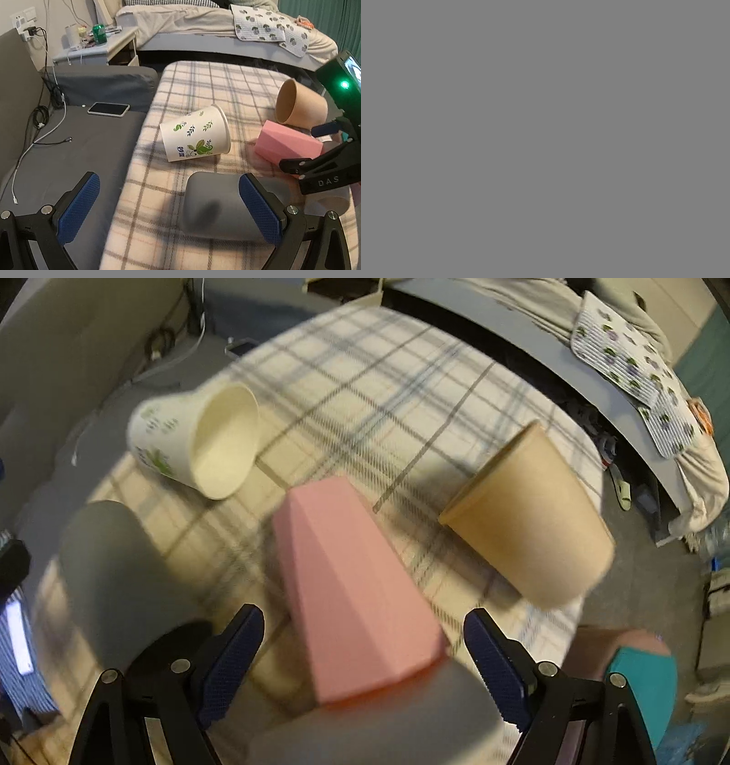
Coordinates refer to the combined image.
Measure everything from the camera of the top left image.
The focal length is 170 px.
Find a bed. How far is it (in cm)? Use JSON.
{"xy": [216, 20], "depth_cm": 102.2}
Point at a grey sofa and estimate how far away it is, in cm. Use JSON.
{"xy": [65, 146], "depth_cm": 51.5}
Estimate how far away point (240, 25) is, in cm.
98.9
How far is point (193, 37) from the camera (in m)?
1.113
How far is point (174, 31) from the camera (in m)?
1.120
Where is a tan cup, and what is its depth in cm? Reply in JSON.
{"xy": [301, 105], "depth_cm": 22.0}
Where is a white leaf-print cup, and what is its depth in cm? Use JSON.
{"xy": [194, 137], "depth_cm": 20.1}
